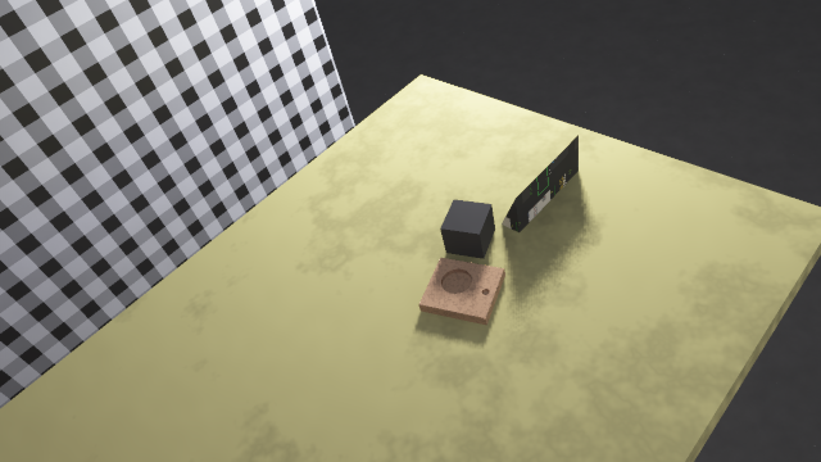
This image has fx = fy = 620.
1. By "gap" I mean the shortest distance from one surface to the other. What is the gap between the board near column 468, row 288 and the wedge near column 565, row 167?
6 centimeters
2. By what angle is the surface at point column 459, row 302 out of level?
0°
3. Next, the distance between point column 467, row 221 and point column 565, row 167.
13 centimeters
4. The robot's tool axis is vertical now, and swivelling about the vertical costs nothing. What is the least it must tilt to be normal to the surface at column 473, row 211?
0°
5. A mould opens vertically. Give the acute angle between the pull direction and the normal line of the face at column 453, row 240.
90°
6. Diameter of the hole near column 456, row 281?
3 centimeters
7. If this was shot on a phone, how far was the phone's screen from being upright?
45°
